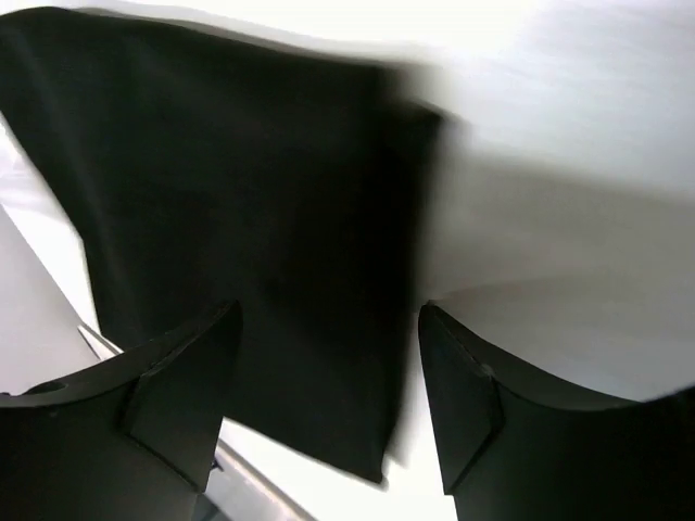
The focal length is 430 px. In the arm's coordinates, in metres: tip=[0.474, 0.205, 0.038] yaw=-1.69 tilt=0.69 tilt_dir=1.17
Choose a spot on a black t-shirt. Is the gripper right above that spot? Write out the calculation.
Black t-shirt: pixel (239, 217)
Where the gripper would land: (357, 289)
Offset right in the image ≈ -0.052 m
Offset up in the image ≈ 0.015 m
Image right, in the arm's axes = (cos(yaw), sin(yaw)) = (cos(-1.69), sin(-1.69)) = (-0.119, -0.993)
Image up, in the arm's axes = (-sin(yaw), cos(yaw)) = (0.993, -0.119)
Move = offset right · image right + offset up · image up = -0.052 · (-0.119, -0.993) + 0.015 · (0.993, -0.119) = (0.021, 0.050) m
Target = tip + move = (0.474, 0.205) + (0.021, 0.050) = (0.495, 0.255) m
Distance to move = √(0.021² + 0.050²) = 0.054 m
Lined up (within 0.02 m)? 0.054 ≥ 0.02, so no
